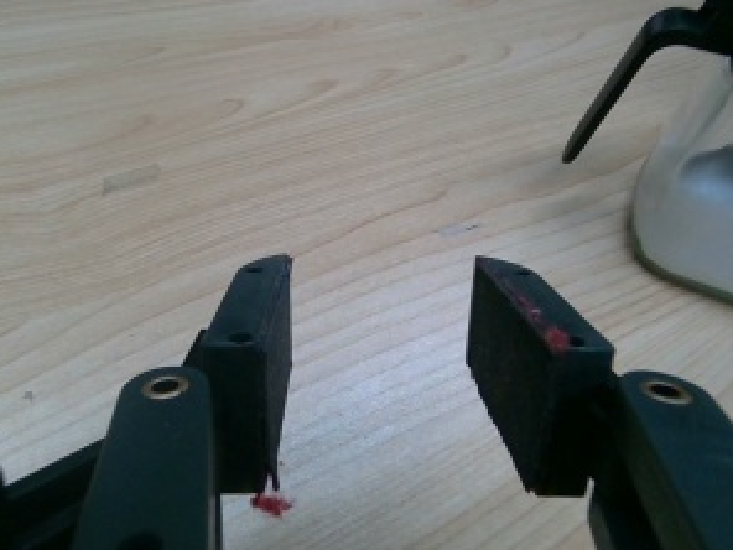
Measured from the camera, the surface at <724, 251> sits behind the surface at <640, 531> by 11.8 cm.
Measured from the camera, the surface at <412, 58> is 29.3 cm away.
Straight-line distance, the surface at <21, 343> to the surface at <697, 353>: 20.7 cm.
